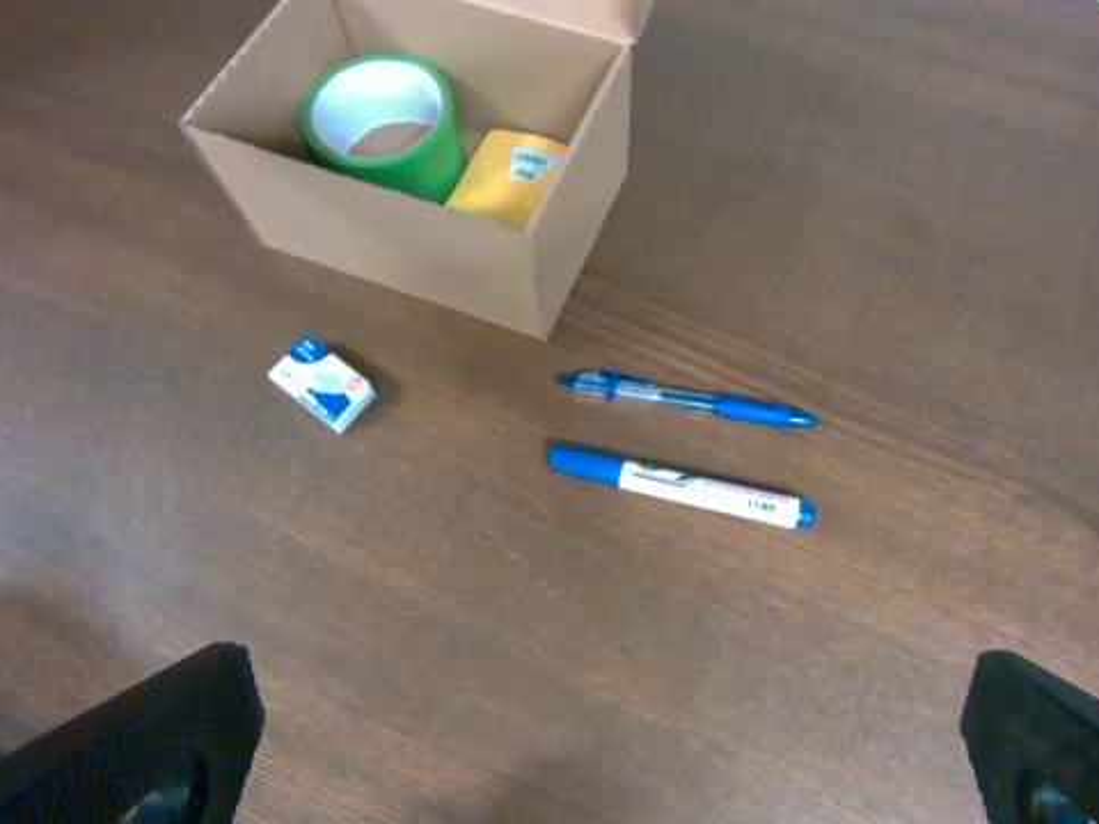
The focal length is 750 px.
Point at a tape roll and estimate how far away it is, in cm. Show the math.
Position in the image: (383, 90)
Edges: (311, 93), (459, 141)
Size in pixels = √((459 - 311)² + (141 - 93)²) = 156 px
Actual size ≈ 9.3 cm
Depth = focal length · actual size / size in pixels = 750 · 9.3 / 156 = 44.7 cm
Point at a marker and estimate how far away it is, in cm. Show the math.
Position in the image: (694, 490)
Edges: (549, 456), (815, 518)
Size in pixels = √((815 - 549)² + (518 - 456)²) = 273 px
Actual size ≈ 14.0 cm
Depth = focal length · actual size / size in pixels = 750 · 14.0 / 273 = 38.5 cm
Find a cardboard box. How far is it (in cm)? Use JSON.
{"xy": [532, 56], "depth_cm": 43.1}
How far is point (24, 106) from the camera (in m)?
0.50
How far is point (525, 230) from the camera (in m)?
0.35
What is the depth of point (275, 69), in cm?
41.1
